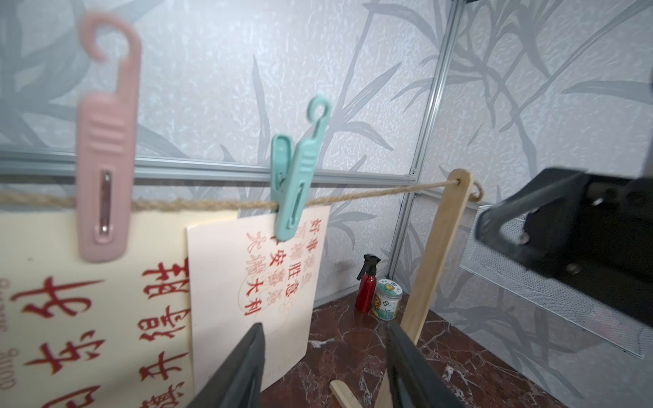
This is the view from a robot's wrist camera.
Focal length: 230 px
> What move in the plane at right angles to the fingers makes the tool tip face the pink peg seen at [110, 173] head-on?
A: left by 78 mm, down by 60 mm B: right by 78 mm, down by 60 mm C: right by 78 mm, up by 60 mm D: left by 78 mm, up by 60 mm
D
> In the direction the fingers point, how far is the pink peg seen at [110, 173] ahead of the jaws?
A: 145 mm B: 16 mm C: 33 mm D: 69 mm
B
